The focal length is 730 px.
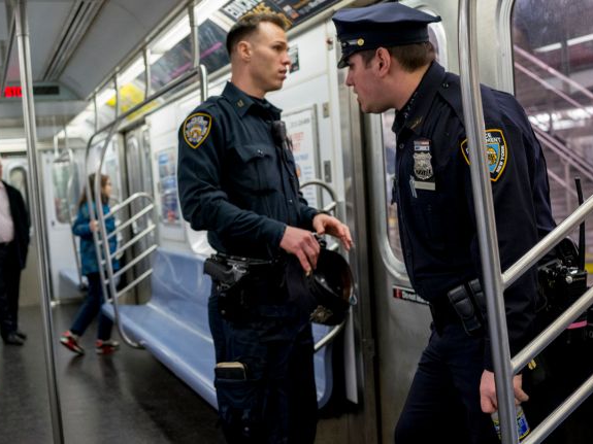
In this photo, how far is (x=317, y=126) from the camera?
13.1 feet

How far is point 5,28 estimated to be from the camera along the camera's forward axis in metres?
5.40

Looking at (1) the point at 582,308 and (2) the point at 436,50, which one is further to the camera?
(2) the point at 436,50

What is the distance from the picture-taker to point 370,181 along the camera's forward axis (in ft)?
11.6

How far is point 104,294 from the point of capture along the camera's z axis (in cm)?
620

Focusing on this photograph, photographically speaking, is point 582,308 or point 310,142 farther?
point 310,142

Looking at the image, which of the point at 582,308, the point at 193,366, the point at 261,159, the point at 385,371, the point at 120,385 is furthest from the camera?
the point at 120,385

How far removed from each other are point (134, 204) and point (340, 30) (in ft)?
22.5

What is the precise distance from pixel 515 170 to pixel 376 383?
215cm

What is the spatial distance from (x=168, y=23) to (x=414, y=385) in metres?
3.00

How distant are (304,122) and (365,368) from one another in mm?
1406

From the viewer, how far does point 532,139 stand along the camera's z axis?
1897 millimetres

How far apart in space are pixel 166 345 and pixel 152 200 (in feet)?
7.29

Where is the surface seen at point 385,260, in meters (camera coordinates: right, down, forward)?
(0.42, 0.18, 3.48)

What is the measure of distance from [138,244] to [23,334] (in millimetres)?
1845

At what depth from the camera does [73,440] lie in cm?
418

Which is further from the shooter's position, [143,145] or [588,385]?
[143,145]

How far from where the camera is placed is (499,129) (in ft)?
5.73

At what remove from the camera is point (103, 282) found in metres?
6.15

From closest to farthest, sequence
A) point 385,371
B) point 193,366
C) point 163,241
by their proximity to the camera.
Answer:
point 385,371
point 193,366
point 163,241

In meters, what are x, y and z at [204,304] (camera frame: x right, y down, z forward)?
(-0.73, 0.66, 5.76)

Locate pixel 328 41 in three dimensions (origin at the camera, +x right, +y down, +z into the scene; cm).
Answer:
(16, -91, 367)

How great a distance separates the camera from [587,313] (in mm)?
2400
